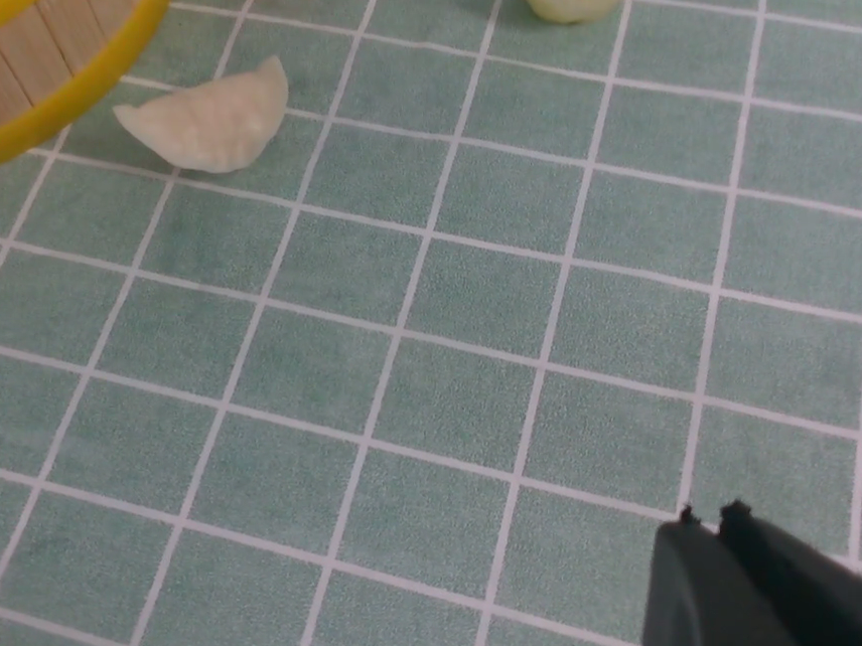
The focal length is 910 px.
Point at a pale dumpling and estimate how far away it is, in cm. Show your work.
Location: (208, 127)
Opposite edges: (148, 147), (286, 102)
Apparent size = √((286 − 148)² + (147 − 102)²) = 145 px
True size ≈ 5.2 cm
Depth = focal length × true size / apparent size = 910 × 5.2 / 145 = 32.6 cm
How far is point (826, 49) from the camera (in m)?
0.337
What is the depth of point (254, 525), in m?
0.286
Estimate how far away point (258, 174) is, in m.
0.340
